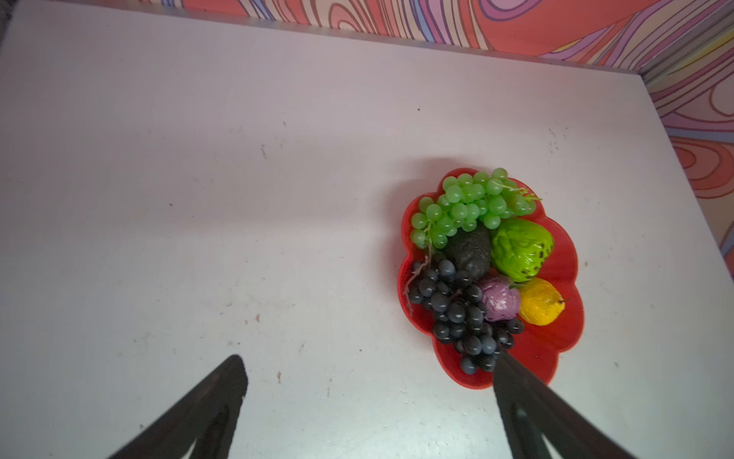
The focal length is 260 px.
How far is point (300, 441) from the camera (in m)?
0.269
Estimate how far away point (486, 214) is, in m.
0.310
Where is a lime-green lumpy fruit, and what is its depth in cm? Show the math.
Pixel: (523, 244)
Opposite edges: (502, 272), (534, 223)
Size in pixels = sqrt((534 - 502)**2 + (272 - 223)**2) = 59 px
True size ~ 6.9 cm
Depth = focal length * true size / size in pixels = 260 * 6.9 / 59 = 30.4 cm
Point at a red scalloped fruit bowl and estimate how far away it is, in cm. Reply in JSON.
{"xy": [541, 343], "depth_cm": 31.9}
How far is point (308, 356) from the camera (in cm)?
29.1
